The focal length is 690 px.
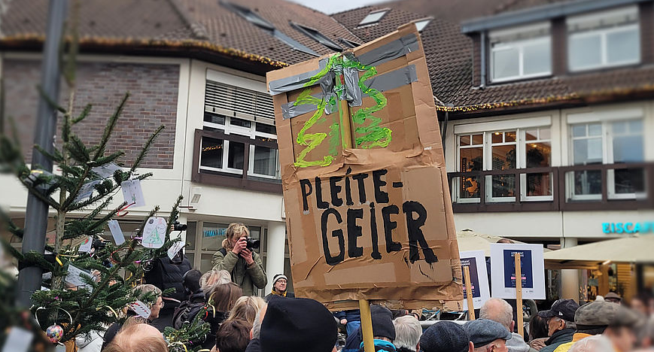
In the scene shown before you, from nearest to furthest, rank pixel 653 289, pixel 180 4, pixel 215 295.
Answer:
pixel 653 289 → pixel 180 4 → pixel 215 295

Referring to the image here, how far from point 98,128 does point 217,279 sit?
11.9ft

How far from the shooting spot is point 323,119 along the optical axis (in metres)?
2.60

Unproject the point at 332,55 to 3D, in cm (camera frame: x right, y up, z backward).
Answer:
(2, 44, -252)

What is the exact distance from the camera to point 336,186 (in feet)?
8.54

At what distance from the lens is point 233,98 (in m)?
2.81

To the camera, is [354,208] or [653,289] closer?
[653,289]

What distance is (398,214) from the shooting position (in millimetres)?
2494

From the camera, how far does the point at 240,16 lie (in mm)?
1267

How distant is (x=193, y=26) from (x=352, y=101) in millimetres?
1389

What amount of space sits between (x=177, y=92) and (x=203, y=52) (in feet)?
1.65

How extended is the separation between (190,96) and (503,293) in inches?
205

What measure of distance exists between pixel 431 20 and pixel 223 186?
1134 cm

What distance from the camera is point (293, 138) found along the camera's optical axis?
2.66m

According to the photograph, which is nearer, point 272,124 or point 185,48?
point 185,48

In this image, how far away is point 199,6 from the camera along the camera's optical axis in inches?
46.4

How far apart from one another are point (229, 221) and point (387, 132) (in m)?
11.5

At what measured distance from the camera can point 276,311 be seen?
266 centimetres

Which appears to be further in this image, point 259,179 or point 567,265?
point 259,179

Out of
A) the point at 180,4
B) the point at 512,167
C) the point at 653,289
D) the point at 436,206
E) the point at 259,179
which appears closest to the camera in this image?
the point at 653,289

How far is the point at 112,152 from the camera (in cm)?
301

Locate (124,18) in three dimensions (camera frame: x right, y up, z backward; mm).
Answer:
(-323, 252, -1106)

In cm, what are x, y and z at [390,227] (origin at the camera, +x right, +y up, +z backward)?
(23, -19, -251)
